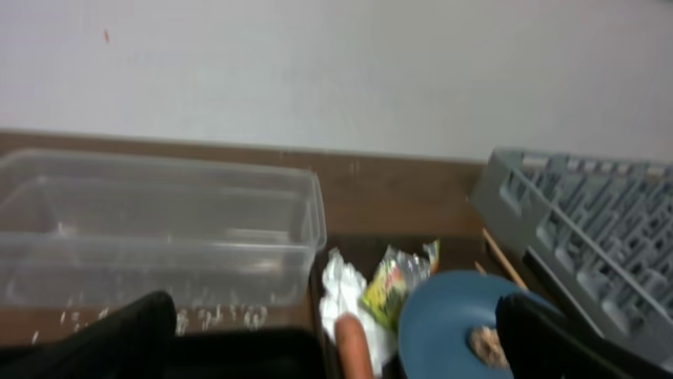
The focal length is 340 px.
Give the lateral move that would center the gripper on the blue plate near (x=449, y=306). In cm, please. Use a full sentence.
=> Measured left/right from the fingertips, the blue plate near (x=449, y=306) sits 12 cm to the right.
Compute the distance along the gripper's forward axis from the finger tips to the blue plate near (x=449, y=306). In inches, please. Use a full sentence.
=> The gripper's remaining advance to be level with the blue plate near (x=449, y=306) is 8 in.
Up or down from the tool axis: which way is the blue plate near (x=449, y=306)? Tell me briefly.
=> It's down in the gripper's frame.
